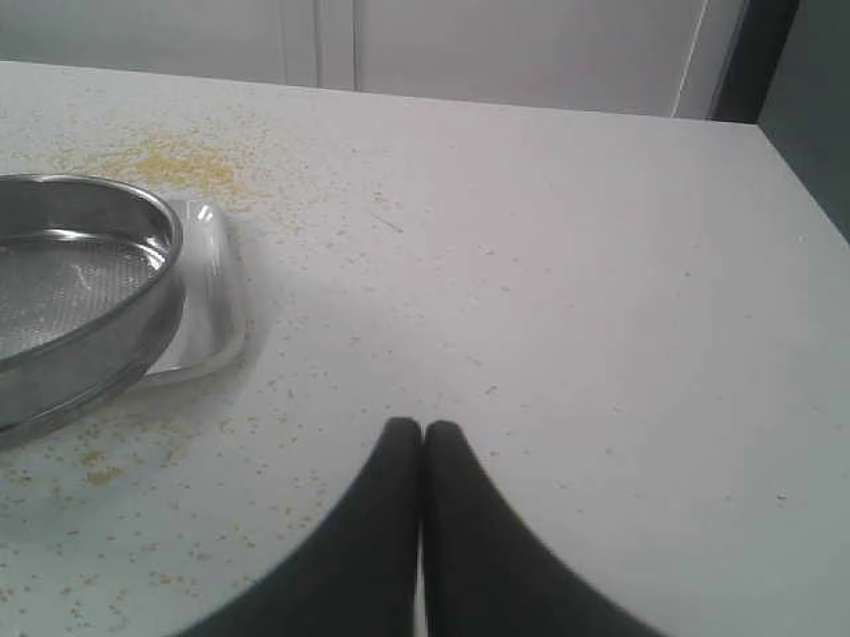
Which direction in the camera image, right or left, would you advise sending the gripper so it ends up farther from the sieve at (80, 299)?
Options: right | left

right

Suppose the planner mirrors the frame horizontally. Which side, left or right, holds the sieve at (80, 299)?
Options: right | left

right

